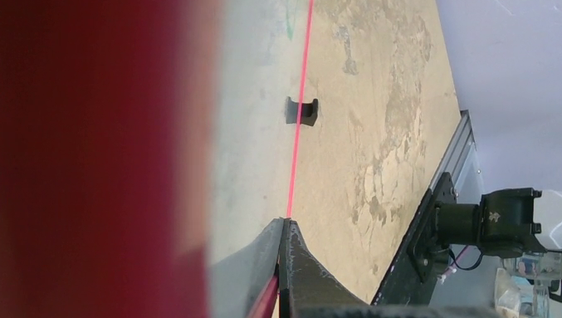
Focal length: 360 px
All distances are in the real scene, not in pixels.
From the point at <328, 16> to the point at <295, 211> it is 20.9cm.
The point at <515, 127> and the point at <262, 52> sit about 63.2cm from each other.
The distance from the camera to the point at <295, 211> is 32.2cm.
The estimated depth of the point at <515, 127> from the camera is 69.8cm.
